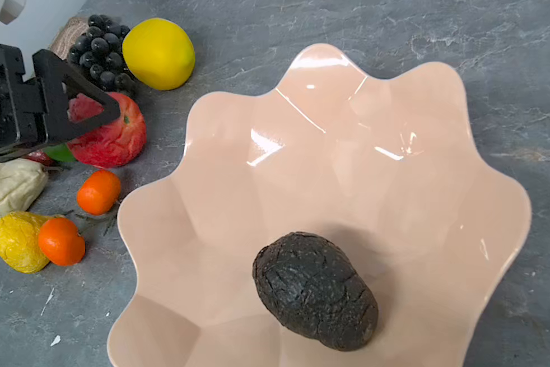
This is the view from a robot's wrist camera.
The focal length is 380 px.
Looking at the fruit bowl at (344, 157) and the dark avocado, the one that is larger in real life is the fruit bowl.
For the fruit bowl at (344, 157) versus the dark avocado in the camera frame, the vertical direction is up.
